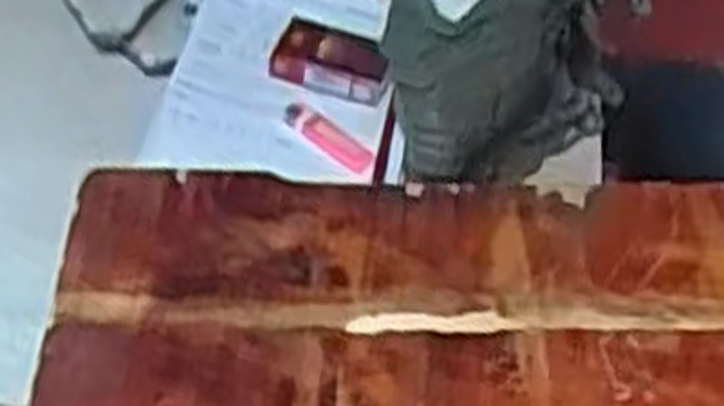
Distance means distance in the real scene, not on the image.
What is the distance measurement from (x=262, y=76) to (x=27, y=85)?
0.648ft

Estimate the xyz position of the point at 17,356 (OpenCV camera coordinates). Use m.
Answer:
(-0.227, 0.101, 0.930)

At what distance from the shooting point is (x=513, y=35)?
0.981 meters

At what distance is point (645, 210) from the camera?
81.1 cm

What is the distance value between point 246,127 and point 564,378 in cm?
43.2

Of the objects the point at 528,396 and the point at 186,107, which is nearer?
the point at 528,396

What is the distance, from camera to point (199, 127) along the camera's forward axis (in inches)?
43.38

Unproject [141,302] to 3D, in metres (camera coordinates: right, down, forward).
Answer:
(-0.121, 0.054, 0.776)

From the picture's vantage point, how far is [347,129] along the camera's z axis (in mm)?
1111

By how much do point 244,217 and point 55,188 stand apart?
0.802 ft

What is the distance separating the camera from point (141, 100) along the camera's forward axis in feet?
3.646

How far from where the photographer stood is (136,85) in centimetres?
112.2

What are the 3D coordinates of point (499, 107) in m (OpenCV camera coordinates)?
(0.091, -0.063, 0.935)

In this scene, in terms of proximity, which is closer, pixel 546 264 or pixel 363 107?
pixel 546 264

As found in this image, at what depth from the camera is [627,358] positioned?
0.745m

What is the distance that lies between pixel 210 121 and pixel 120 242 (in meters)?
0.312

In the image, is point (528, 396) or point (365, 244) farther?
point (365, 244)

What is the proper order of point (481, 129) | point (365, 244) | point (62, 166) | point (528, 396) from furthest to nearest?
point (62, 166) > point (481, 129) > point (365, 244) > point (528, 396)

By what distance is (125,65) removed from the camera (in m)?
1.128

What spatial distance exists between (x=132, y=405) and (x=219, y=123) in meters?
0.412

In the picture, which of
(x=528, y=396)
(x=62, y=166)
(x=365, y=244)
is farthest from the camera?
(x=62, y=166)

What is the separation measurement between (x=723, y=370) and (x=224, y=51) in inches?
20.33

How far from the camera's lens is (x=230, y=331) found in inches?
29.90
